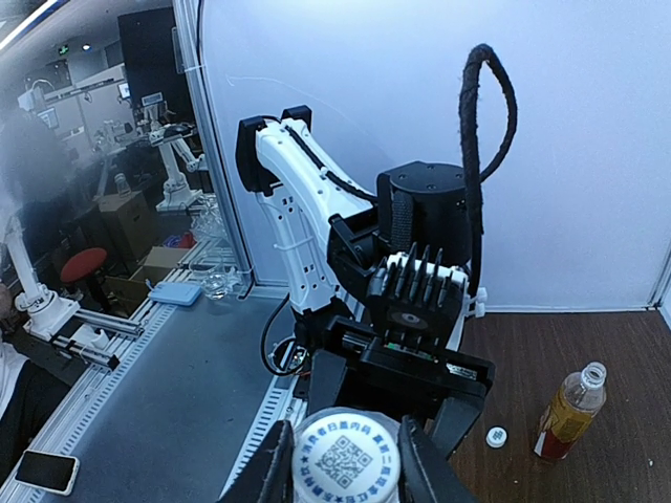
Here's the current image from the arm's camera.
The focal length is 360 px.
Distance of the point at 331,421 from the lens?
0.087 m.
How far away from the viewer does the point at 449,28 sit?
0.476 m.
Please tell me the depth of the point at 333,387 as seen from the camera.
0.170 m.
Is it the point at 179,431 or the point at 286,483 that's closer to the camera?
The point at 286,483.
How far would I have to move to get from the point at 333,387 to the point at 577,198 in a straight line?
0.628 m.
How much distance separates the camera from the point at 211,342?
0.707 m.
